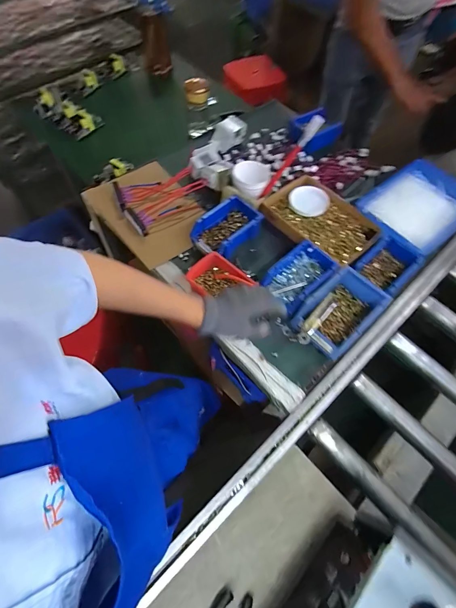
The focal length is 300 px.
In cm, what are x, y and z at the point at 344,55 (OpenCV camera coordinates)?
(46.2, -98.5, 118.1)

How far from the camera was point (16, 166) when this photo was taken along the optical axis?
142.1cm

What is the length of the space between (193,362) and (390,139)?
109.8cm

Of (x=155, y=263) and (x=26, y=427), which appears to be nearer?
(x=26, y=427)

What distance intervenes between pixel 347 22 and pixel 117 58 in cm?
87.4

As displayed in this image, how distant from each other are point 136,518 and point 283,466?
355mm

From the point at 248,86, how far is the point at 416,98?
0.983 meters

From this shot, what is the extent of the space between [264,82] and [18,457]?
6.765ft

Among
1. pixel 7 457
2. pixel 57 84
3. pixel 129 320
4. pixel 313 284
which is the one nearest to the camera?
pixel 7 457

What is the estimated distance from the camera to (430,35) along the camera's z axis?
116.7 cm

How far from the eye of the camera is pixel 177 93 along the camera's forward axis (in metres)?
1.236

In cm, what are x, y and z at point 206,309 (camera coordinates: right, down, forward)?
(-3.3, 0.8, 45.8)

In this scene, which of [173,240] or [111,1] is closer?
[173,240]

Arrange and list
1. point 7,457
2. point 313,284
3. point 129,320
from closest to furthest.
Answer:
point 7,457 < point 313,284 < point 129,320

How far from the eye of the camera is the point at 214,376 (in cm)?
99.1

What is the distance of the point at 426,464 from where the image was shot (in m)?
0.777

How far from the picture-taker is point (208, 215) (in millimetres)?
735

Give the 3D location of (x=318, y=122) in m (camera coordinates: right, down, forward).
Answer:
(0.202, -0.404, 0.663)

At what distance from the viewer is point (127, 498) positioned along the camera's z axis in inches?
10.84

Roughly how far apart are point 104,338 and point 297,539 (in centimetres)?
79.0

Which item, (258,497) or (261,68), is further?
(261,68)

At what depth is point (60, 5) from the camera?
1.167 meters

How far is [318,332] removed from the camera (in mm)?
628
